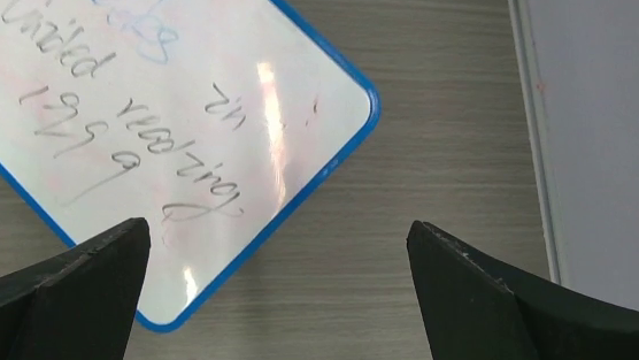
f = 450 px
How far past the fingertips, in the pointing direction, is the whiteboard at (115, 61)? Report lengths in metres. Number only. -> 0.152
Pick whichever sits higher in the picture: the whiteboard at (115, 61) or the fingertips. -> the whiteboard at (115, 61)
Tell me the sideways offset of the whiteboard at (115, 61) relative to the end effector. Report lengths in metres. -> left by 0.104
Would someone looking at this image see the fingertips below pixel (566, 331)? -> no
